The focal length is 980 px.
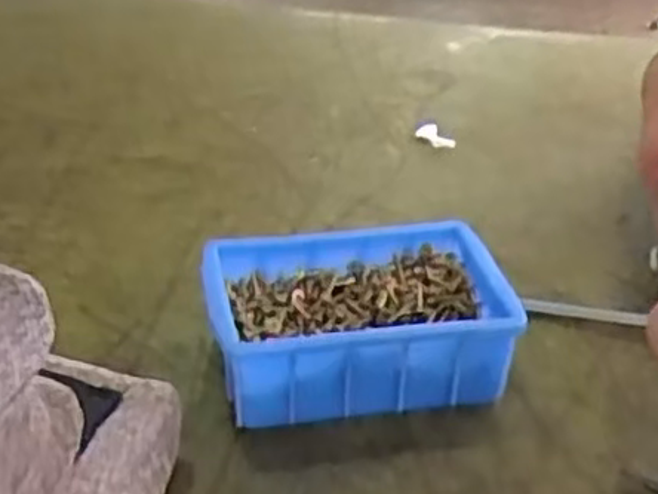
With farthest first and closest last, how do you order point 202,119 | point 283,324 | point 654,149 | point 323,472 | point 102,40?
point 102,40 > point 202,119 > point 283,324 > point 323,472 > point 654,149

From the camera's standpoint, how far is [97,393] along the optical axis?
16.21 inches

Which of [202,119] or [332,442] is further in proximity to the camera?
[202,119]

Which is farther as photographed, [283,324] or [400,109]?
[400,109]

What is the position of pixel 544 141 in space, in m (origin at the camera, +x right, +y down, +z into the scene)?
(0.157, -0.077, 0.723)

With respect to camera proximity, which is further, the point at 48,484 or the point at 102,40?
the point at 102,40

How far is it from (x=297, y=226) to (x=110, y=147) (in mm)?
160

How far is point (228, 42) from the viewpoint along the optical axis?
0.831m

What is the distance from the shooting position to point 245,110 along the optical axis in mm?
741

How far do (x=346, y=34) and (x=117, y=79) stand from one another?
0.712 ft

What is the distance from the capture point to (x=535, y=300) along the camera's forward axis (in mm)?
538

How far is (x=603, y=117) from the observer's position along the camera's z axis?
2.475 feet

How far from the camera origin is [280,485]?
42.1 centimetres

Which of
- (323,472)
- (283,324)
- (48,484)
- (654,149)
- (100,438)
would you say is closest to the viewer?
(654,149)

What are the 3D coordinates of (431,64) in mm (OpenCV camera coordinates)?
(86, -152, 823)

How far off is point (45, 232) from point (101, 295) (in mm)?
77

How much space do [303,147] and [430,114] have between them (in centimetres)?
11.0

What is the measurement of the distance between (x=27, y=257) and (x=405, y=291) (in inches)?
8.64

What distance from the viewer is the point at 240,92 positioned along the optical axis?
76.6cm

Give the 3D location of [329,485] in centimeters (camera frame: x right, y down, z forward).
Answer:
(0.0, 10.3, 42.3)

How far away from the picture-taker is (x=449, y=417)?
0.461 meters

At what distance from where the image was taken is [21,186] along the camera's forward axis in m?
0.624

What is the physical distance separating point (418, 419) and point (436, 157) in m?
0.265
